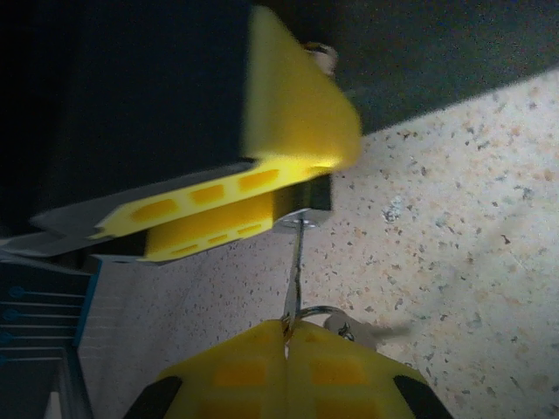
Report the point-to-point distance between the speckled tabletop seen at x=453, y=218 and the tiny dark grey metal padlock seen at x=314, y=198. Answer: About 5.7cm
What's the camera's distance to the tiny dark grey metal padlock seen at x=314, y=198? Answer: About 9.7cm
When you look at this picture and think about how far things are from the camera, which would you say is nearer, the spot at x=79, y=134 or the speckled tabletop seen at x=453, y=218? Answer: The spot at x=79, y=134
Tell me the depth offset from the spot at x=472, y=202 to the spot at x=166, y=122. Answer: About -5.1cm
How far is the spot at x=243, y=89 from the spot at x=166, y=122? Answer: About 1.6cm
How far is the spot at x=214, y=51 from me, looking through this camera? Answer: About 6.8cm
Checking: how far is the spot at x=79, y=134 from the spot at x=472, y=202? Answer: About 11.6cm
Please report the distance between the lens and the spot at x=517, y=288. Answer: About 10.1cm
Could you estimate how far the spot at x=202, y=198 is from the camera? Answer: About 7.1cm
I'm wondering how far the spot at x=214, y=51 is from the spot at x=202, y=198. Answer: About 3.0cm
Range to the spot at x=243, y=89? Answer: About 6.7cm
